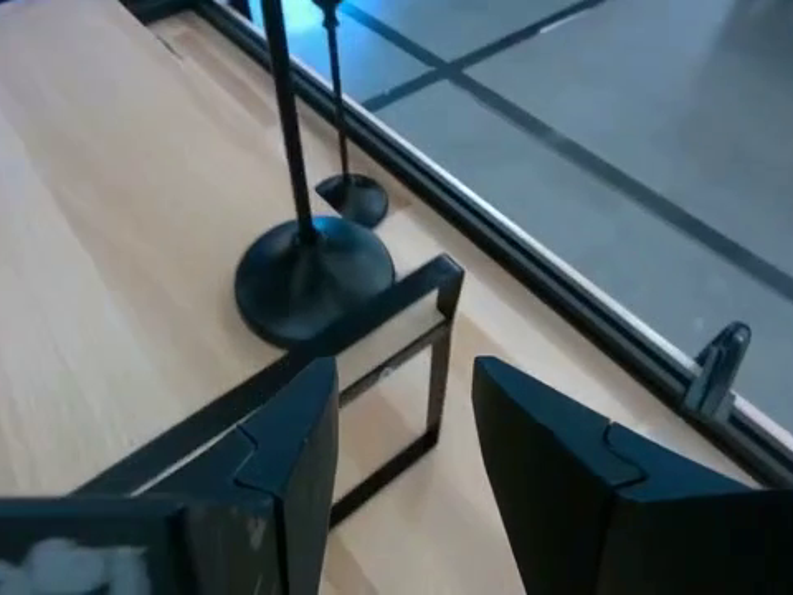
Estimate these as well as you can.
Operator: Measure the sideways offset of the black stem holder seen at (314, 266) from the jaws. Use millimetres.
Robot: 32 millimetres left
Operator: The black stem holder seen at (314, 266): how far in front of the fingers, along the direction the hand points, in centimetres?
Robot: approximately 11.2 centimetres
